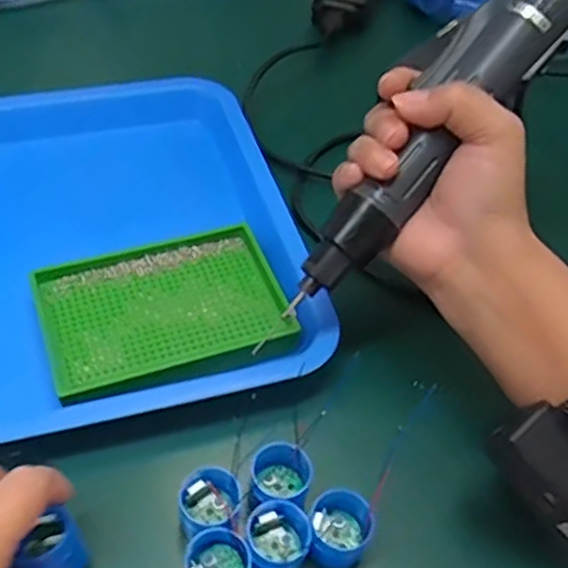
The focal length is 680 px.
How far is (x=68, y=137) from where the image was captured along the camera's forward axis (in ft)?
1.669

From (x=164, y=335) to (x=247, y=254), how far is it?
3.10 inches

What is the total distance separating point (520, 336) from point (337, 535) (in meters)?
0.130

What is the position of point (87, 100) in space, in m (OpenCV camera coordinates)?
(-0.145, -0.135, 0.500)

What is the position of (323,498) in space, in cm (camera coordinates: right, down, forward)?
(1.9, 10.2, 31.6)

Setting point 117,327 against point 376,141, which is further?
point 117,327

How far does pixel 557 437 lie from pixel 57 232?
39.4 cm

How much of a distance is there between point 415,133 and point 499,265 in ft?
0.251

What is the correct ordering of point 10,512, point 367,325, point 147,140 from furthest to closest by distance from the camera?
point 147,140
point 367,325
point 10,512

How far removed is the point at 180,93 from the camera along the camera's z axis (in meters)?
0.508

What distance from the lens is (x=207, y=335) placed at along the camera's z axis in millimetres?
383

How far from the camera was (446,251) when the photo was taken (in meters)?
0.338

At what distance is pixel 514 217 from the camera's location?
0.326m

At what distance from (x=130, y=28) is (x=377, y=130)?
520 mm

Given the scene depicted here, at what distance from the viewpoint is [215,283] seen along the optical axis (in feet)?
1.349

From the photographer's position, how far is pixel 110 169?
527mm

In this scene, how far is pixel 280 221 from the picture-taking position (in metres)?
0.437

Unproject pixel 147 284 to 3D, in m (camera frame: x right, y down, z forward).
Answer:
(-0.082, 0.001, 0.405)

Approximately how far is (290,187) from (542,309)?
9.17 inches

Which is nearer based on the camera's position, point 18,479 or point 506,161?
point 18,479

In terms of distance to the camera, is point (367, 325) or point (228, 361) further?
point (367, 325)

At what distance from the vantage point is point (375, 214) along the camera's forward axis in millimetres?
338

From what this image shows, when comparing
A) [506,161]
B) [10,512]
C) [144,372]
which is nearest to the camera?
[10,512]
